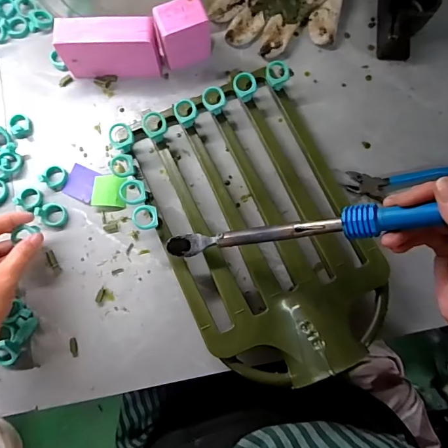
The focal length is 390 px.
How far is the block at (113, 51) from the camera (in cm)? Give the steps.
Endpoints: (53, 47), (156, 46)
True span: about 11.7 cm
Span in the image = sqrt((156 - 53)^2 + (47 - 46)^2) = 103 px
Distance = focal length * true span / span in the image = 390 * 11.7 / 103 = 44.3 cm
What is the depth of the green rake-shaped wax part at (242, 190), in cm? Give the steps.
Endpoints: (195, 97), (335, 374)
True span: about 32.4 cm
Span in the image = sqrt((335 - 195)^2 + (374 - 97)^2) = 310 px
Distance = focal length * true span / span in the image = 390 * 32.4 / 310 = 40.8 cm
